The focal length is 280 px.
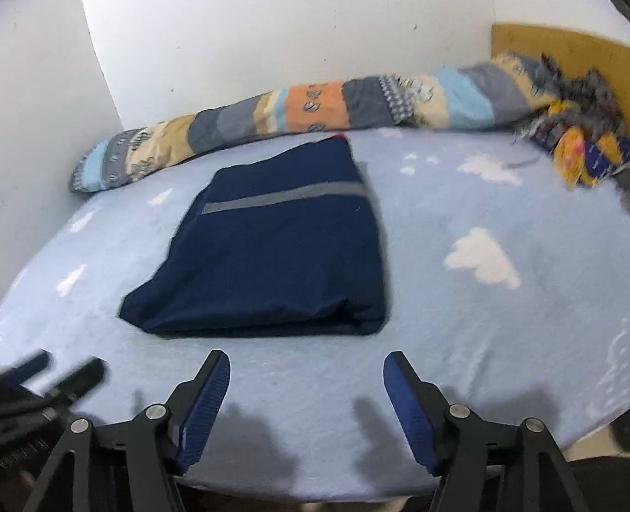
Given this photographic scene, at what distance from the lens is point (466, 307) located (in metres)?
0.254

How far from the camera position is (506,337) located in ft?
0.716

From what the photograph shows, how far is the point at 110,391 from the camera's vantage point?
0.230 meters

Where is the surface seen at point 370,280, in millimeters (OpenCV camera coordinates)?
(54, 23, 270)

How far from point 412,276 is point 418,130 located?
1.840 feet

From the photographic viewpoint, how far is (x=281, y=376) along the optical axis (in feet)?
0.771

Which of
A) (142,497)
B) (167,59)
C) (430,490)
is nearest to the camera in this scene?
(142,497)

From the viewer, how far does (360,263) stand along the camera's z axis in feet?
0.928

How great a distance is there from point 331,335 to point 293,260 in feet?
0.272

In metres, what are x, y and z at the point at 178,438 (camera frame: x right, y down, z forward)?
(-0.038, 0.050, 0.060)

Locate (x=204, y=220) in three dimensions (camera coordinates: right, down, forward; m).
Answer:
(-0.144, -0.048, 0.352)

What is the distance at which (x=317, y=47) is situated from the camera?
1013mm

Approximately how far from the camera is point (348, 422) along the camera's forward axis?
194 millimetres

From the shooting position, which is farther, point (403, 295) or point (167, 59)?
point (167, 59)

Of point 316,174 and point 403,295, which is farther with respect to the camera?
point 316,174

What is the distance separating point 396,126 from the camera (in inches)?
28.46

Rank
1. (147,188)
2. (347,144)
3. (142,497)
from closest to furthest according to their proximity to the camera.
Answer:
(142,497), (347,144), (147,188)

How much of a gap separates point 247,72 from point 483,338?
1.346m

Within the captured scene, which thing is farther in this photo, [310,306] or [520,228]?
[520,228]

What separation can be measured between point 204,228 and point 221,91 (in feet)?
3.740

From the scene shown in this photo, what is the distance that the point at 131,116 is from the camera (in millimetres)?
1146

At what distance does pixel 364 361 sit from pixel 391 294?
0.081 metres

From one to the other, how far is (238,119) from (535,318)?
2.748ft
